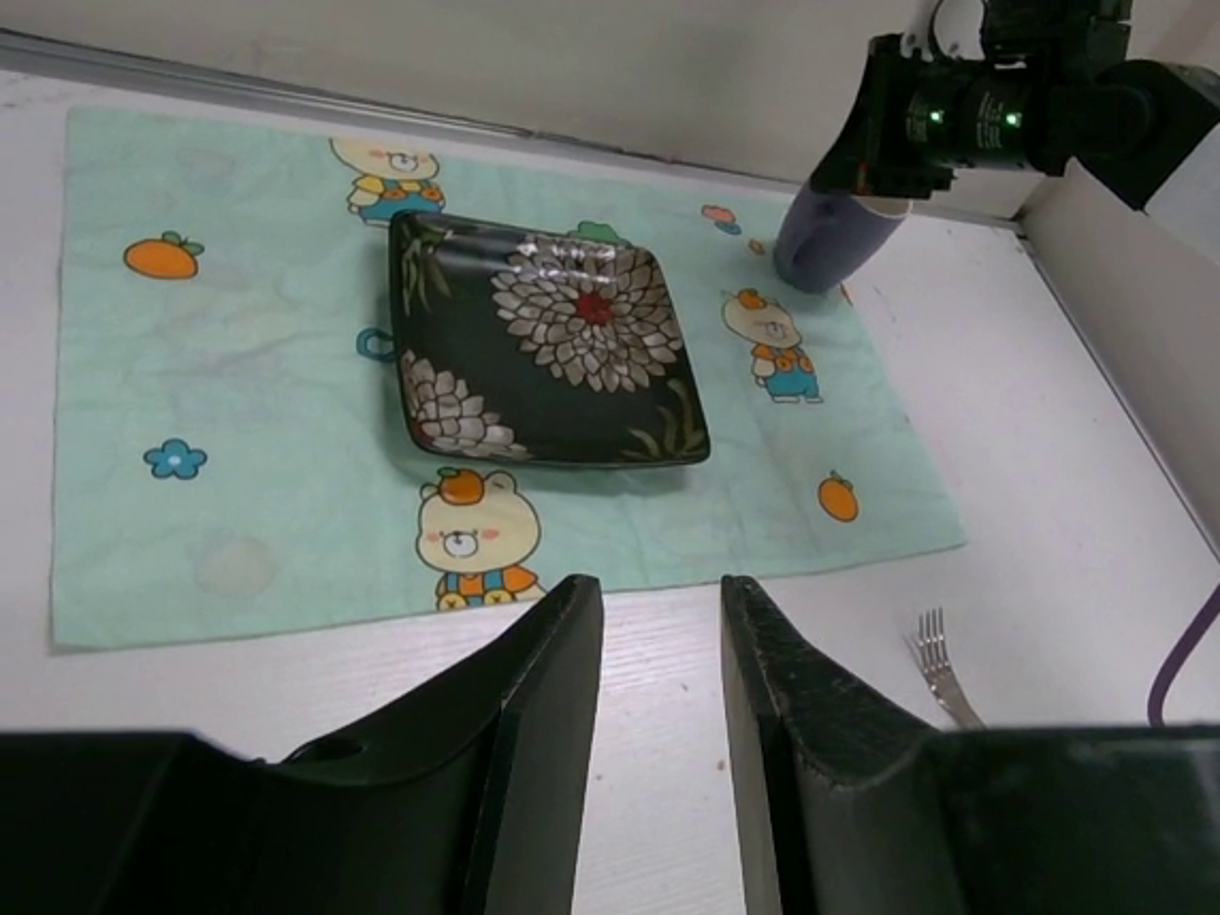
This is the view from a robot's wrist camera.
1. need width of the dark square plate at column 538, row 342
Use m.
Roughly 0.193 m.
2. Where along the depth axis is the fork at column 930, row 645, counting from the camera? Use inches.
22.1 in or so.
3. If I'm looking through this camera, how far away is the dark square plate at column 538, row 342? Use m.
Roughly 0.547 m.
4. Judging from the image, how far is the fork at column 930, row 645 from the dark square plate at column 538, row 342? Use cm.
Straight line: 33.0 cm.
